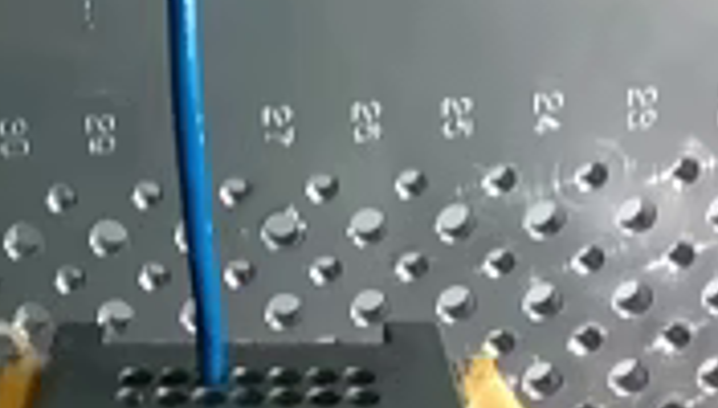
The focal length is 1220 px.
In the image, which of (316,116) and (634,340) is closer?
(316,116)

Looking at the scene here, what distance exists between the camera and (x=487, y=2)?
27.1 cm

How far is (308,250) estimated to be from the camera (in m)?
0.28

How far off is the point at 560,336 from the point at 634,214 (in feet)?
0.11

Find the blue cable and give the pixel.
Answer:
(181, 51)

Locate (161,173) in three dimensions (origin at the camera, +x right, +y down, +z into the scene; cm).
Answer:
(-4.5, -0.7, 27.6)

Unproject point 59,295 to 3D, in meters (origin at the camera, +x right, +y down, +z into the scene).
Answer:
(-0.070, 0.022, 0.283)

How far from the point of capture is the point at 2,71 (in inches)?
10.52

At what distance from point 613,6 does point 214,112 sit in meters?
0.09

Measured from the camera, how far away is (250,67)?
271mm

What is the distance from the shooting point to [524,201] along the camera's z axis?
0.28 metres

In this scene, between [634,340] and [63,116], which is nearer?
[63,116]

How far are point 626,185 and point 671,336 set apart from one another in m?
0.04

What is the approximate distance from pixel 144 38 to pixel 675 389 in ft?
0.49

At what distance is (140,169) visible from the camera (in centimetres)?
27.6

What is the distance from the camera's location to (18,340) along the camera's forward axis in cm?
28.1

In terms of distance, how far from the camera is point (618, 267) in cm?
29.0
